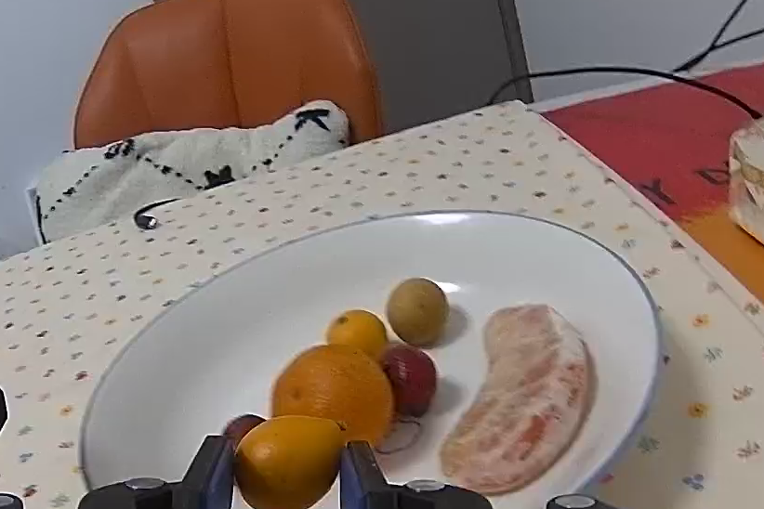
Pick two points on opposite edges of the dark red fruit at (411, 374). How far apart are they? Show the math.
Physical span ≈ 2.5 cm
Opposite edges: (401, 344), (424, 412)
Span in the image = √((424 - 401)² + (412 - 344)²) = 72 px
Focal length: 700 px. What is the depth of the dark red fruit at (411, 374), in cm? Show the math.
Distance = focal length · physical span / span in the image = 700 · 2.5 / 72 = 24.3 cm
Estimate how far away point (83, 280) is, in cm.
47.2
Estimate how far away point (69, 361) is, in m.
0.373
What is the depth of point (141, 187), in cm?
88.9
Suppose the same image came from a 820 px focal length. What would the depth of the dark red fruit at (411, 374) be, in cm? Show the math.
Distance = focal length · physical span / span in the image = 820 · 2.5 / 72 = 28.5 cm
